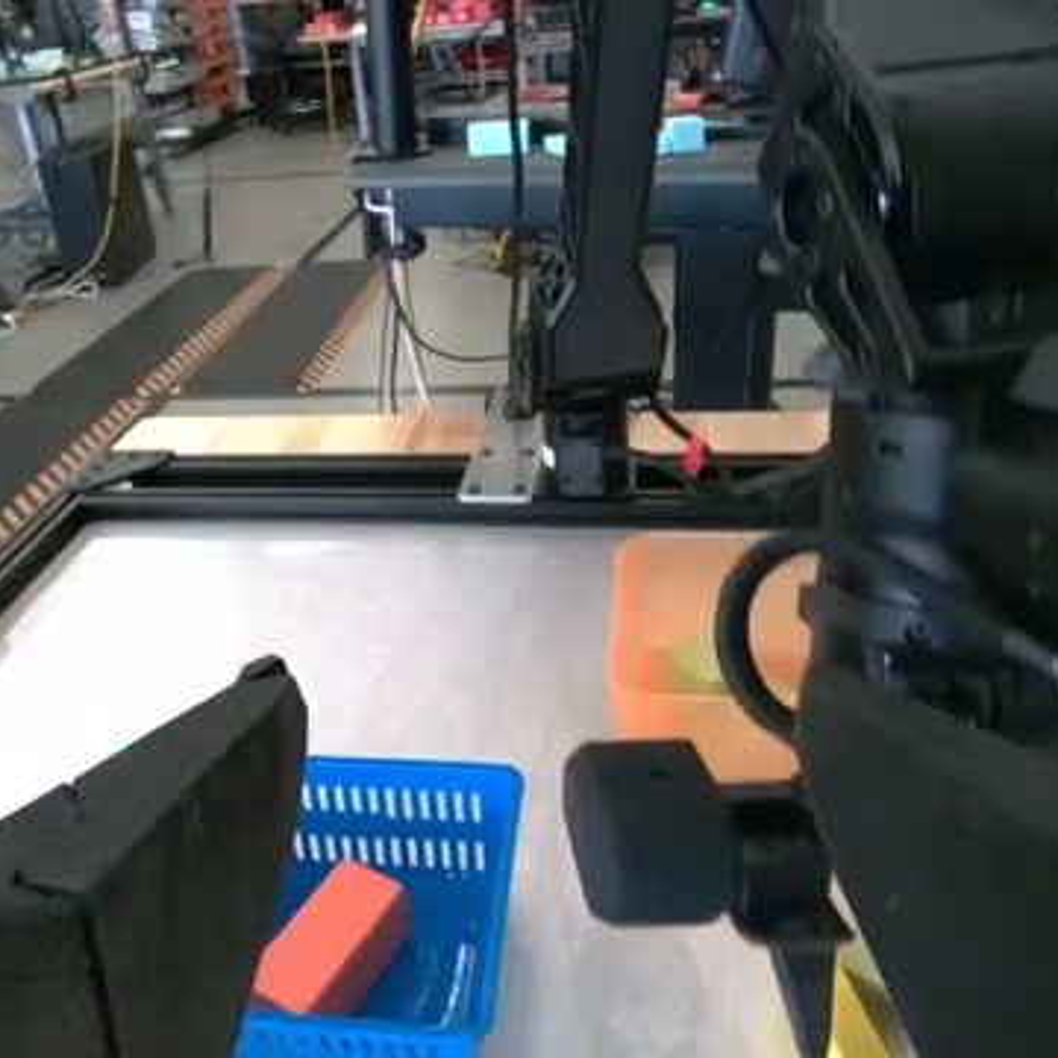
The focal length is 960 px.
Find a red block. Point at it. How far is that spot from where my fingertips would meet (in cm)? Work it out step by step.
Where the fingertips would meet: pixel (558, 704), depth ~ 11.0 cm
Red block: pixel (333, 950), depth ~ 33.6 cm
Forward = object depth - fingertip depth = 33.6 - 11.0 = 22.6 cm
Right of the fingertips ~ -5.8 cm
Down from the fingertips ~ 12.7 cm
Total distance = sqrt(forward**2 + right**2 + down**2) = sqrt(22.6**2 + (-5.8)**2 + 12.7**2) = 26.6 cm
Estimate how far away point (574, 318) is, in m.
0.529
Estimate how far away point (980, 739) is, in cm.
8.3
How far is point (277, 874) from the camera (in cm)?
9.4
